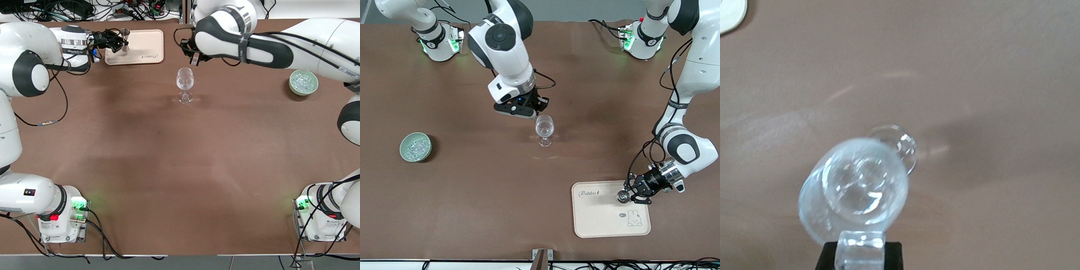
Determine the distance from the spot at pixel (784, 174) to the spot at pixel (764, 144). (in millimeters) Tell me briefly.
approx 48 mm
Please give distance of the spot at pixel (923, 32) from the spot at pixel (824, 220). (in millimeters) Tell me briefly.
Close to 247 mm.
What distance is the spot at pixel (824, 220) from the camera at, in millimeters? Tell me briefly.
It's roughly 264 mm from the lens.
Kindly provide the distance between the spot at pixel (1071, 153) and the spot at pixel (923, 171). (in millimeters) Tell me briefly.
I'd say 169 mm.
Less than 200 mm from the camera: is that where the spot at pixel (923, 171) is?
No.
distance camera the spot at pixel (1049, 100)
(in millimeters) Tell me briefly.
397 mm from the camera.
